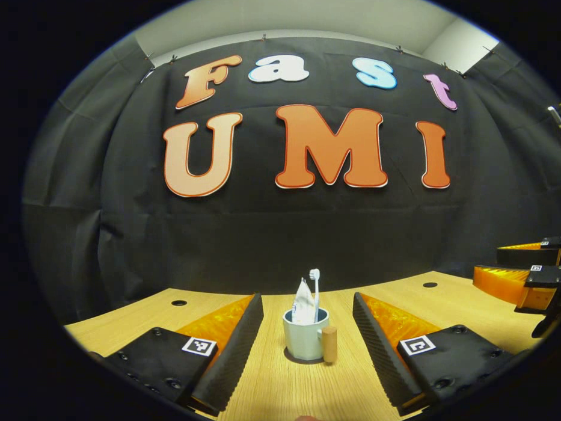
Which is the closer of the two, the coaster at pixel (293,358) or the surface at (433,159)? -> Going with the coaster at pixel (293,358).
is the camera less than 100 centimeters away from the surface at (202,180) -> Yes.
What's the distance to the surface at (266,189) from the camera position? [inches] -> 23.1 inches.
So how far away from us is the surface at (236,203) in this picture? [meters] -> Somewhere near 0.594 meters.
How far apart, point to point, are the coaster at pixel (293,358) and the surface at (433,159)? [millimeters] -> It's about 853 millimeters.
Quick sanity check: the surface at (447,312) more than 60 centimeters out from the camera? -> No.
